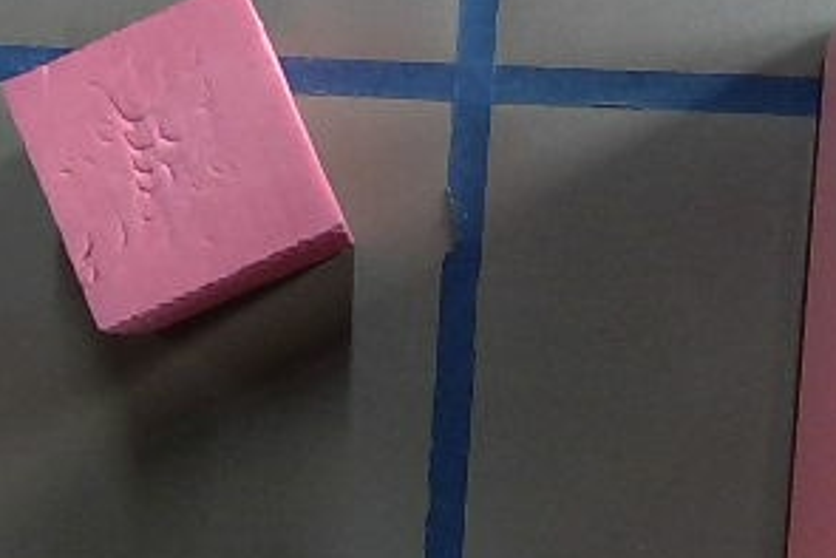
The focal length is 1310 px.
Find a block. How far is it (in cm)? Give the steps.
Pixel: (165, 137)
Edge pixels: (53, 214), (296, 112)
Span in pixels = sqrt((296 - 53)^2 + (214 - 112)^2) = 264 px
Real span: about 5.9 cm
Distance from the camera = focal length * real span / span in pixels = 1310 * 5.9 / 264 = 29.3 cm
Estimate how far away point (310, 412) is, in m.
0.35
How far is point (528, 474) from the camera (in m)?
0.34
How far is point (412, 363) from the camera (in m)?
0.34
